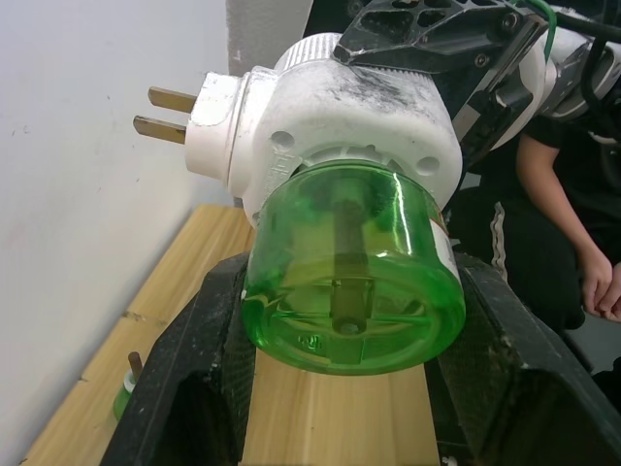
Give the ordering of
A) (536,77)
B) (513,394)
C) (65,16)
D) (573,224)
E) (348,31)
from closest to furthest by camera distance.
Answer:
(513,394)
(348,31)
(536,77)
(65,16)
(573,224)

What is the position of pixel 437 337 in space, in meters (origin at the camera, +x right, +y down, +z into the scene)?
(0.024, 0.020, 0.072)

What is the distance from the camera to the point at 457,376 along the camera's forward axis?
0.075 metres

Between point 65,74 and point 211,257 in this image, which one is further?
point 211,257

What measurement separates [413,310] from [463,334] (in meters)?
0.014

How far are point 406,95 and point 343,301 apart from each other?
5.1 centimetres

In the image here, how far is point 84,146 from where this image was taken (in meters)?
0.315

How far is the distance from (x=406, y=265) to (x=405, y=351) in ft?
0.076

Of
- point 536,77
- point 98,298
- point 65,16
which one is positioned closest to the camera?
point 536,77

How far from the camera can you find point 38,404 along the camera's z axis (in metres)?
0.294

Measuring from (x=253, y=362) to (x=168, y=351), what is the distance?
2.3cm

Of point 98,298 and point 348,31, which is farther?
point 98,298

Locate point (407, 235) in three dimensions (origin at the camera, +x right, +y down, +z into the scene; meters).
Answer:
(0.017, 0.001, 0.067)

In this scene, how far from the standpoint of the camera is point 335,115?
0.080m

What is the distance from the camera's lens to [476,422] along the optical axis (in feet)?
0.220

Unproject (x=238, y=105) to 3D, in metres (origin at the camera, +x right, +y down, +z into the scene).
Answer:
(-0.018, -0.032, 0.097)

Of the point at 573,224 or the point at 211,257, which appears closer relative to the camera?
the point at 211,257

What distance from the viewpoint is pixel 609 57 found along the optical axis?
0.729ft

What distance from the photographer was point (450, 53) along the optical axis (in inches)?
3.93

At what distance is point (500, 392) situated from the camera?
61 millimetres

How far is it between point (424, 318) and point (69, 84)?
32.6cm

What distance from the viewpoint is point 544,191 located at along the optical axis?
34.35 inches
